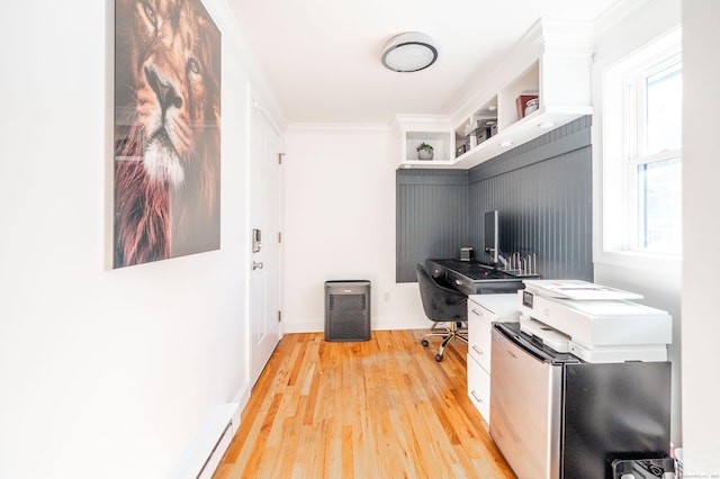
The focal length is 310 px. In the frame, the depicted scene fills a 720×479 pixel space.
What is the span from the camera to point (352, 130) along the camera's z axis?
3.71 m

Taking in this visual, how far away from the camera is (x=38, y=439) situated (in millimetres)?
680

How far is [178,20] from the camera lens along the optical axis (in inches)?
47.3

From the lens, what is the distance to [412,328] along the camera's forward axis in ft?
12.5

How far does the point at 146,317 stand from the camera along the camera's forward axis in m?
1.09

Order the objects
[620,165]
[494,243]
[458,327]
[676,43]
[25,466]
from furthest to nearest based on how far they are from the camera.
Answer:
[458,327] > [494,243] > [620,165] > [676,43] > [25,466]

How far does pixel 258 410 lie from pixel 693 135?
2.42 meters

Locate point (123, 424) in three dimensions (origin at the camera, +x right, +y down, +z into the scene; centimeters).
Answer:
(-74, 58, 96)

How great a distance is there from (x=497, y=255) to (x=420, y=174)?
1.42 meters

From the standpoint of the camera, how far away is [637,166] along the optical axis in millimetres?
1783

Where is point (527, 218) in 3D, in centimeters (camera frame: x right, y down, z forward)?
(144, -18, 266)

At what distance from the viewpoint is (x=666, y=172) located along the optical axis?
1631 millimetres

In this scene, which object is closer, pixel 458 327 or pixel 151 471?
pixel 151 471

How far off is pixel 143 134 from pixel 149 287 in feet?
1.71

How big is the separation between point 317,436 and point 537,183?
7.93ft

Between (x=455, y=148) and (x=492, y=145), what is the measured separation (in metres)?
0.84

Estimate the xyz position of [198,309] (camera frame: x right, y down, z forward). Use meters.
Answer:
(-0.78, 0.34, 1.50)

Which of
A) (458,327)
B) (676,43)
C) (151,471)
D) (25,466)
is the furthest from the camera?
(458,327)

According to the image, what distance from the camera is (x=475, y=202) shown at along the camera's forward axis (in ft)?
12.2

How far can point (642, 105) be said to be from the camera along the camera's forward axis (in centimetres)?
175

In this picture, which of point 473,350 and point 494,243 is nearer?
point 473,350

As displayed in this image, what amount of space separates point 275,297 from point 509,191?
2554mm
